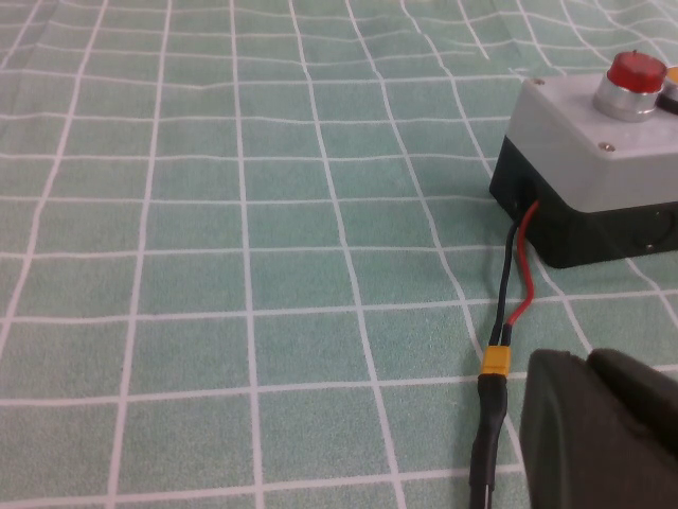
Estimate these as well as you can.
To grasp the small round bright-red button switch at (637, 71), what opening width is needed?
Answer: 2.3 centimeters
